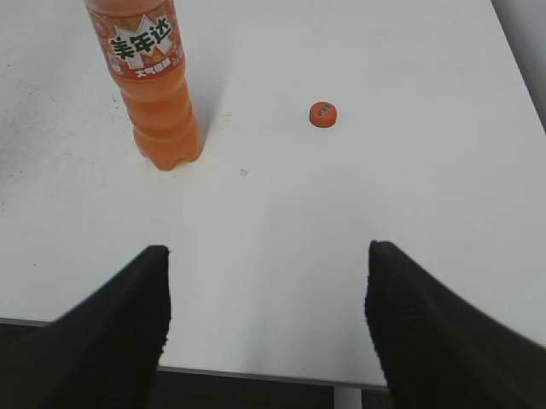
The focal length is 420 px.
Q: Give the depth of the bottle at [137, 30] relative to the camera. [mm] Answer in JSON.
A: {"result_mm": 293}
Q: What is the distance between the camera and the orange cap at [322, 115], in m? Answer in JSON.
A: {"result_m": 0.453}
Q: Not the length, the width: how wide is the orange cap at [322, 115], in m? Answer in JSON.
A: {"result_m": 0.029}
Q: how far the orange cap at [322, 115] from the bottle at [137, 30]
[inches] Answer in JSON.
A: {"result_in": 8.6}
